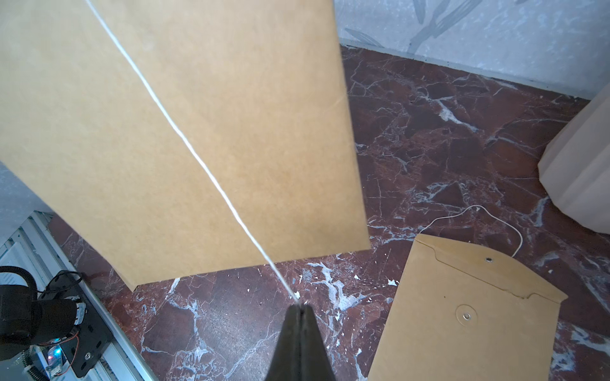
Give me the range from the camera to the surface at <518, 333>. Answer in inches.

Depth: 10.4 in.

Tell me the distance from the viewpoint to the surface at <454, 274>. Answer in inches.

11.8 in, roughly.

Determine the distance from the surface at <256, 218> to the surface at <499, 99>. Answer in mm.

~487 mm

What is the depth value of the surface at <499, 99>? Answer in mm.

It's 376 mm away.

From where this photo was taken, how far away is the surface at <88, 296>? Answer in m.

Approximately 0.414 m.

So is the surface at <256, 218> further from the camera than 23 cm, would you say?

No.

